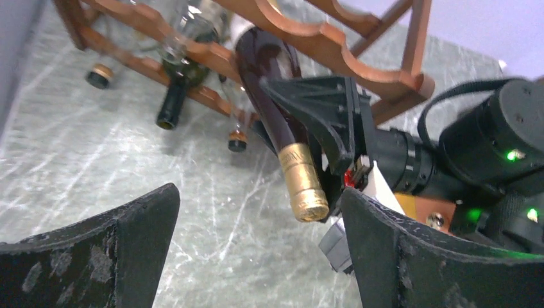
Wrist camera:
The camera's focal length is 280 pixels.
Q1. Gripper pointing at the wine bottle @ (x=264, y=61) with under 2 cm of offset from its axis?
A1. no

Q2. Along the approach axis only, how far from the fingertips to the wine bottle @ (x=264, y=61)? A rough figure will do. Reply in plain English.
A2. For the fingertips to be even with the wine bottle @ (x=264, y=61), the arm must advance 18 cm.

